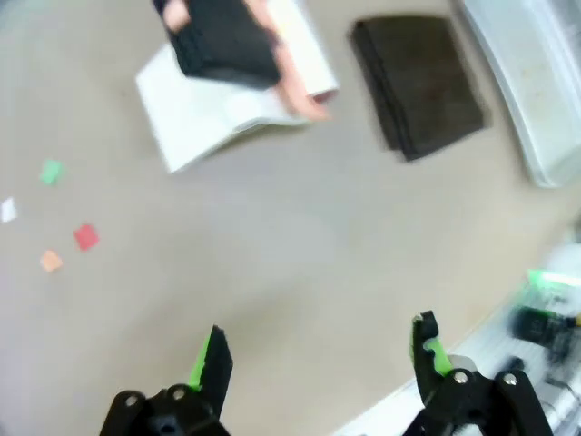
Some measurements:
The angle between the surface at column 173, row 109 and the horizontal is 50°.
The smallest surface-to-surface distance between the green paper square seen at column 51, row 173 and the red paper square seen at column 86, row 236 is 5.1 cm.
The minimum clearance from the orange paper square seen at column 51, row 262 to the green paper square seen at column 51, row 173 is 6.3 cm.
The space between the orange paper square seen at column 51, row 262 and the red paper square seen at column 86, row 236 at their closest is 2.3 cm.
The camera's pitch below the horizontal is 73°.
